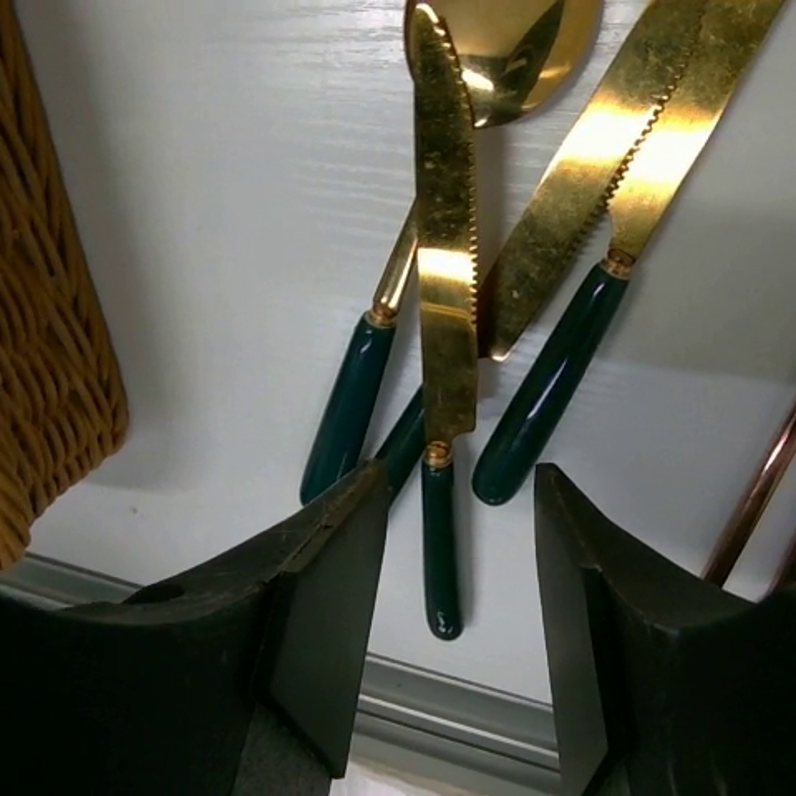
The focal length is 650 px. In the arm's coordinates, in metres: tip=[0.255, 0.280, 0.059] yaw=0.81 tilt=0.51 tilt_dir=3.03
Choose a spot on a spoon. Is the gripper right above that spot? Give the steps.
Spoon: pixel (523, 48)
Going straight down, the gripper lands at: (508, 402)
Offset right in the picture ≈ 0.002 m
Offset up in the picture ≈ 0.088 m
Picture right, in the arm's axes = (cos(yaw), sin(yaw)) = (cos(0.81), sin(0.81)) = (0.689, 0.724)
Picture up, in the arm's axes = (-sin(yaw), cos(yaw)) = (-0.724, 0.689)
Move = offset right * picture right + offset up * picture up = 0.002 * (0.689, 0.724) + 0.088 * (-0.724, 0.689) = (-0.062, 0.062) m
New position = tip + move = (0.255, 0.280) + (-0.062, 0.062) = (0.193, 0.342) m
Length of the move = sqrt((-0.062)^2 + 0.062^2) = 0.088 m
Lined up (within 0.02 m)? 0.088 >= 0.02, so no
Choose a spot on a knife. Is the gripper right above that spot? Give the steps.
Knife: pixel (445, 173)
Going straight down, the gripper lands at: (508, 402)
Offset right in the picture ≈ -0.015 m
Offset up in the picture ≈ 0.062 m
Picture right, in the arm's axes = (cos(yaw), sin(yaw)) = (cos(0.81), sin(0.81)) = (0.689, 0.724)
Picture up, in the arm's axes = (-sin(yaw), cos(yaw)) = (-0.724, 0.689)
Move = offset right * picture right + offset up * picture up = -0.015 * (0.689, 0.724) + 0.062 * (-0.724, 0.689) = (-0.055, 0.032) m
New position = tip + move = (0.255, 0.280) + (-0.055, 0.032) = (0.200, 0.312) m
Length of the move = sqrt((-0.055)^2 + 0.032^2) = 0.064 m
Lined up (within 0.02 m)? 0.064 >= 0.02, so no
